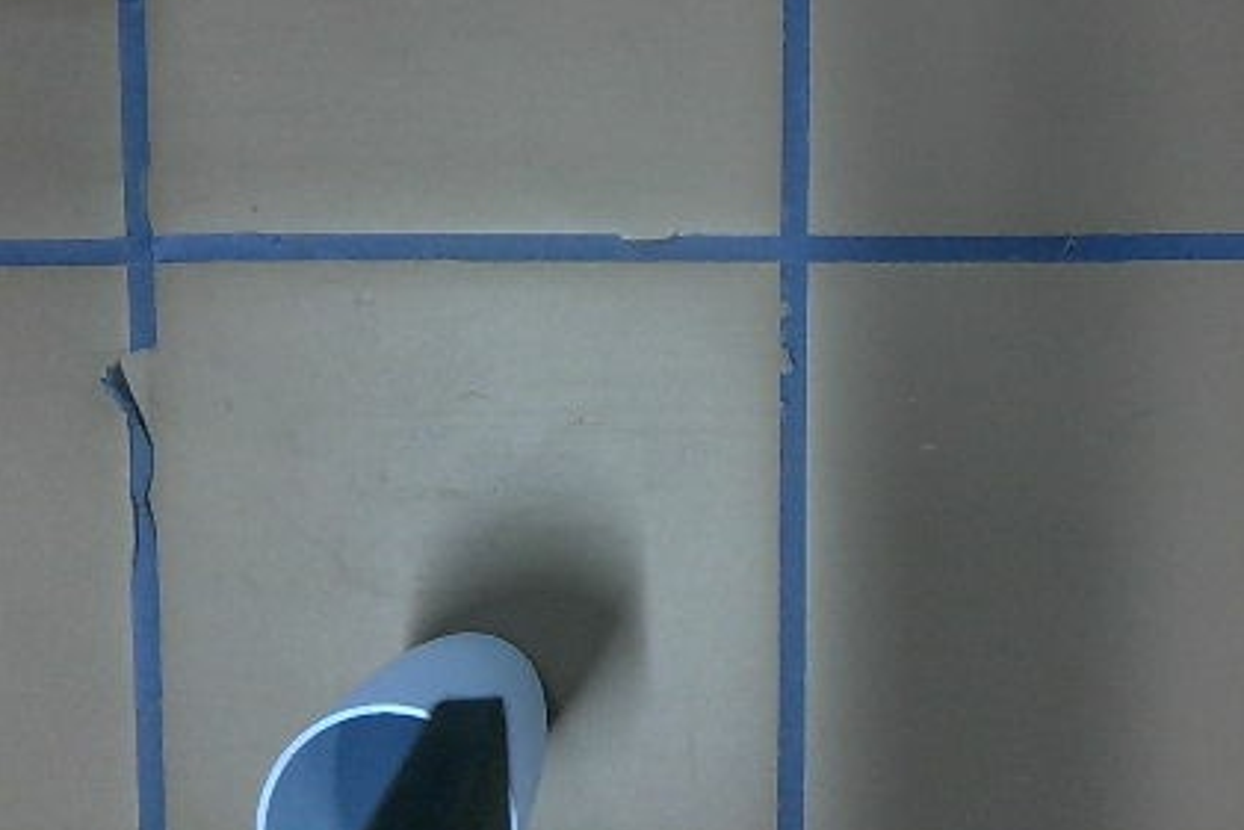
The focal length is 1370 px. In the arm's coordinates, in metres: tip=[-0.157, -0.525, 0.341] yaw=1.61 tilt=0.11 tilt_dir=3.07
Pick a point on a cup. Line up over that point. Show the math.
Cup: at (332, 775)
Where the gripper would land: (839, 393)
Offset right in the image: about -0.170 m
Offset up in the image: about -0.114 m
Image right, in the arm's axes = (cos(yaw), sin(yaw)) = (cos(1.61), sin(1.61)) = (-0.039, 0.999)
Image up, in the arm's axes = (-sin(yaw), cos(yaw)) = (-0.999, -0.039)
Move = offset right * image right + offset up * image up = -0.170 * (-0.039, 0.999) + (-0.114) * (-0.999, -0.039) = (0.121, -0.165) m
Goal = tip + move = (-0.157, -0.525) + (0.121, -0.165) = (-0.036, -0.690) m
Length of the move = sqrt(0.121^2 + (-0.165)^2) = 0.205 m
Lined up already (within 0.02 m)? 0.205 >= 0.02, so no
